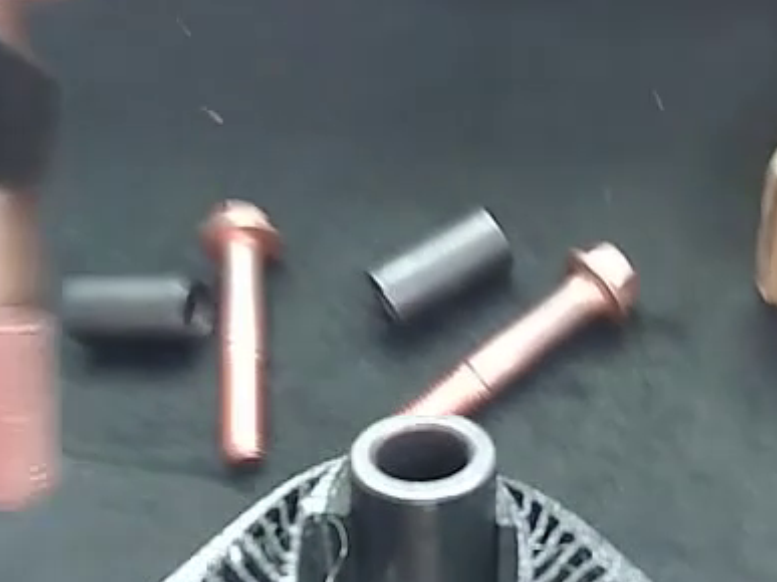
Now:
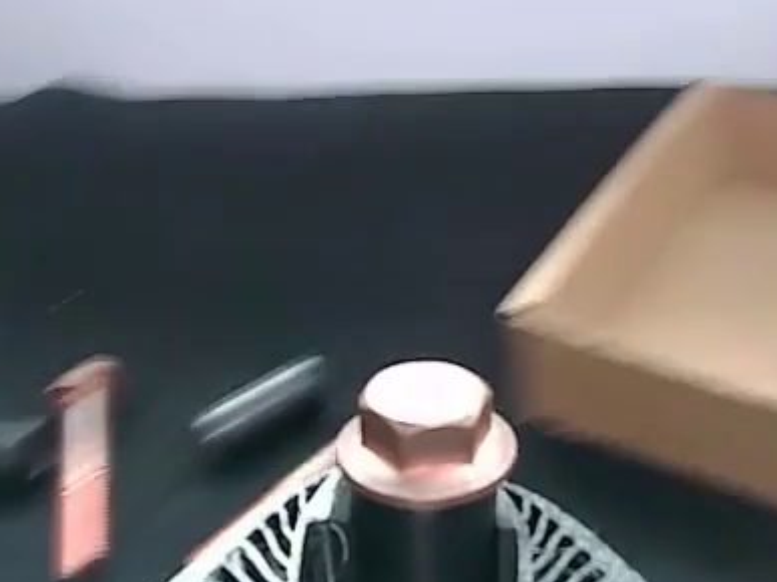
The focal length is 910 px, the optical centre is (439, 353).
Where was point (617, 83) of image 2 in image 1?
out of view
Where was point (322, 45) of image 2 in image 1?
out of view
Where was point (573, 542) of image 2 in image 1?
on the gripper
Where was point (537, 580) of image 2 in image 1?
on the gripper
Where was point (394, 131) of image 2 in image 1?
out of view
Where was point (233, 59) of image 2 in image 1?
out of view
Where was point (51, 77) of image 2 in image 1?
out of view
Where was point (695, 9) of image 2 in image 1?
out of view
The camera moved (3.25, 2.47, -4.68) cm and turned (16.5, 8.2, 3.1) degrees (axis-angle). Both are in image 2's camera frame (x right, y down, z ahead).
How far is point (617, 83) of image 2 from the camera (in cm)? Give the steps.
In image 1: out of view, so can't triangulate
Depth ~ 42.3 cm
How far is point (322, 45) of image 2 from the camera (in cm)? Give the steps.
In image 1: out of view, so can't triangulate
Depth ~ 43.9 cm
